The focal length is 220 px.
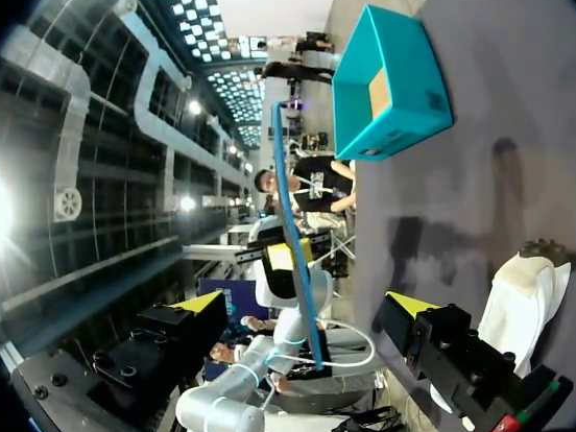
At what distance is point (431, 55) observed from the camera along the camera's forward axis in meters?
0.29

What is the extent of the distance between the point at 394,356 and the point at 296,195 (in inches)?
57.42

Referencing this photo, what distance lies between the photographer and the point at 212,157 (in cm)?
697.5

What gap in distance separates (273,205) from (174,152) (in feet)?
15.98

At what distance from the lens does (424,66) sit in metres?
0.29

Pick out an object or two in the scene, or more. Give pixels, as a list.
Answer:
- insole (294, 231)
- shoe (526, 294)

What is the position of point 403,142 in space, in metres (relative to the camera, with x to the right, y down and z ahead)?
(0.262, -0.171, 0.435)

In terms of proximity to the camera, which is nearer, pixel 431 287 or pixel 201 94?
pixel 431 287

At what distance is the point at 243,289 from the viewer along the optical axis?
1829 mm

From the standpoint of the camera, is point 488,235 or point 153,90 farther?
point 153,90

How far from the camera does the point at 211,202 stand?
275.15 inches

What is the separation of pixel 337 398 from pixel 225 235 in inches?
230.17

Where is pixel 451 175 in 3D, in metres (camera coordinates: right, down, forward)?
(0.301, -0.076, 0.322)

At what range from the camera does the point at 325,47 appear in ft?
13.27

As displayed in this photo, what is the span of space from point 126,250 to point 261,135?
17.430 ft

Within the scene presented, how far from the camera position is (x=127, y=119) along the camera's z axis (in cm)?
387.4

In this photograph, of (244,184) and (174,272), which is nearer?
(174,272)

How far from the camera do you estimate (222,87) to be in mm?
6526
